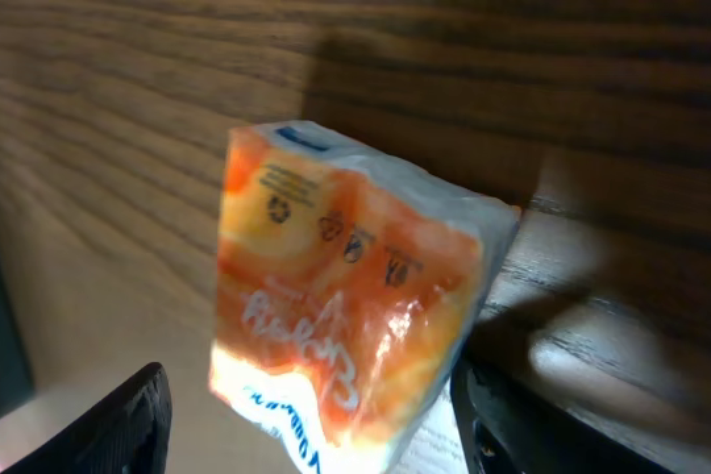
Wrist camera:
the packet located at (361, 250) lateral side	Right
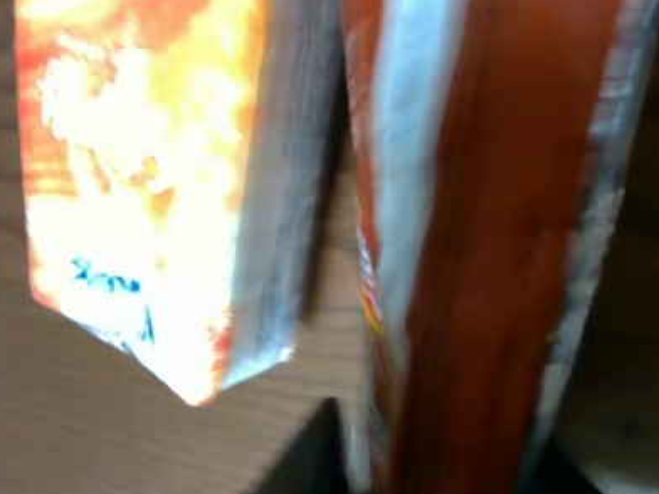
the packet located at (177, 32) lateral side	Left
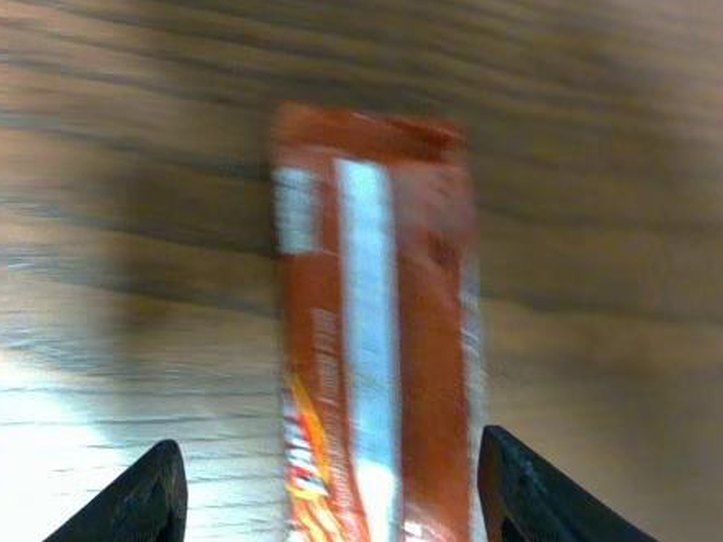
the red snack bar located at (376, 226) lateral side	Right
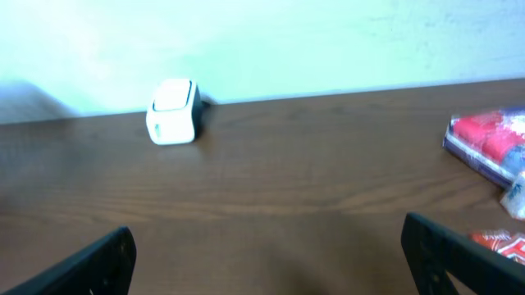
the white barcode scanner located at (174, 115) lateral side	Left
